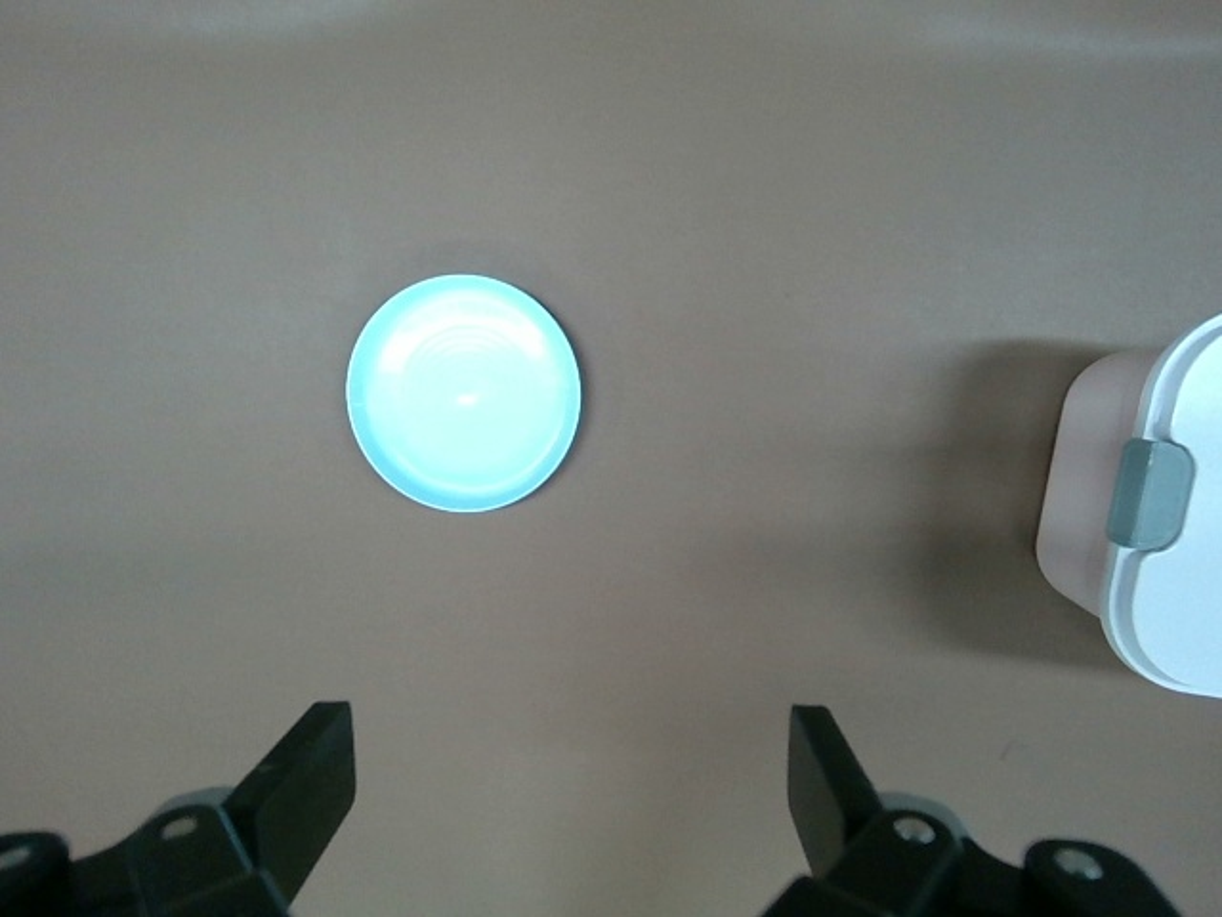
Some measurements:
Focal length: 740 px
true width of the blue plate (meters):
0.182
